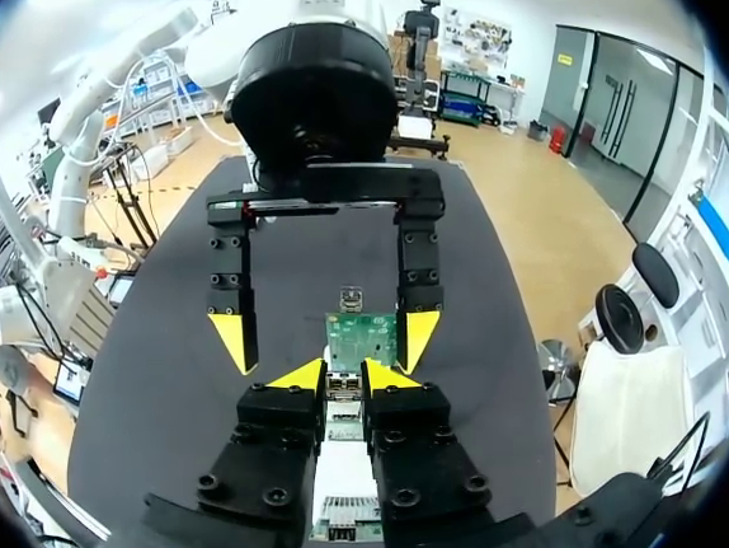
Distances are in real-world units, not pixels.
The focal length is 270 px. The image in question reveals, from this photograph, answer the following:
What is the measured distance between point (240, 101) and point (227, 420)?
0.312 metres

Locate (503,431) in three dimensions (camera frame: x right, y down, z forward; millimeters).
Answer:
(169, 191, 250)

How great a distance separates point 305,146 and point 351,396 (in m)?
0.113

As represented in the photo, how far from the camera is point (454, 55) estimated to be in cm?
267.4

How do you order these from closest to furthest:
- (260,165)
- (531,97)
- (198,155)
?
(260,165) → (198,155) → (531,97)

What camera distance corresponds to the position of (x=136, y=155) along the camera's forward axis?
2.122 metres

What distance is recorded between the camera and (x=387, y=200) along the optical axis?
5.26 inches

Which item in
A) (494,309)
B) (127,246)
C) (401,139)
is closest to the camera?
(494,309)

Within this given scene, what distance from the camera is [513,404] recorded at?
272mm

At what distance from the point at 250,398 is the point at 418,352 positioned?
8.9 cm

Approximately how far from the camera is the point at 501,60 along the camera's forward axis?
104.06 inches

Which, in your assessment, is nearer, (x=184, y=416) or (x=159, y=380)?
(x=184, y=416)

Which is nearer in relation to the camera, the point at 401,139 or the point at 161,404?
the point at 161,404

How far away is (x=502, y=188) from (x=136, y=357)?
2494 mm

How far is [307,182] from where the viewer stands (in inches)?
5.08

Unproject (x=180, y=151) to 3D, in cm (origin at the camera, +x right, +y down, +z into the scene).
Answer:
(-220.4, -146.1, 242.9)

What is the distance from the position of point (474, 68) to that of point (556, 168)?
1.859 m

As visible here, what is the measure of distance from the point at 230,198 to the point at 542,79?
16.446 ft

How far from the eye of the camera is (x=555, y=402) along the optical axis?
36.00 inches

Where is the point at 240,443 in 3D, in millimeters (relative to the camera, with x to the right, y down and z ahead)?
(-36, 51, 62)

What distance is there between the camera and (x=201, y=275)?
38.2 cm

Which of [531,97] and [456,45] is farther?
[531,97]

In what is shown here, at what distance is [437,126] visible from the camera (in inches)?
113.91
